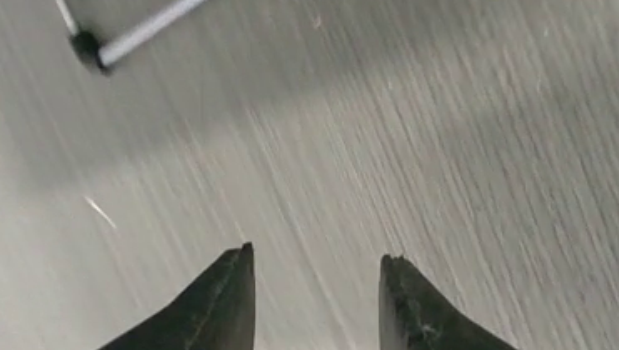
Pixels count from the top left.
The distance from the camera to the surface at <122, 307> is 16.4 in.
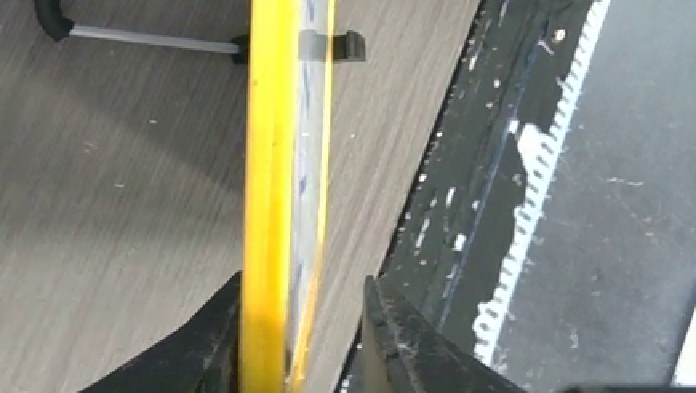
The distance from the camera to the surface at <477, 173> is 19.1 in.
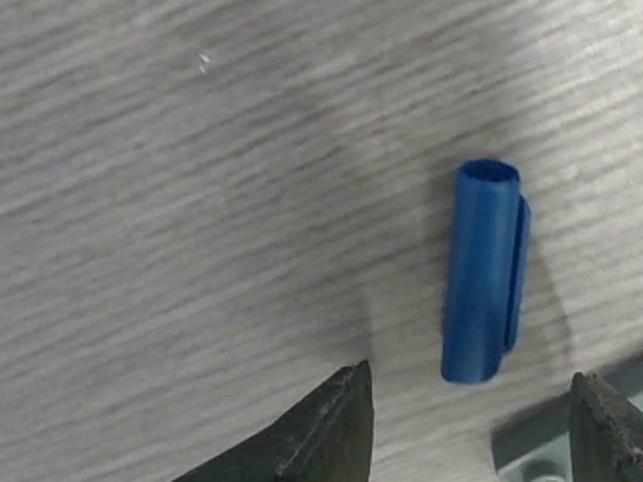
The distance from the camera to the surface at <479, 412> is 6.2 in.
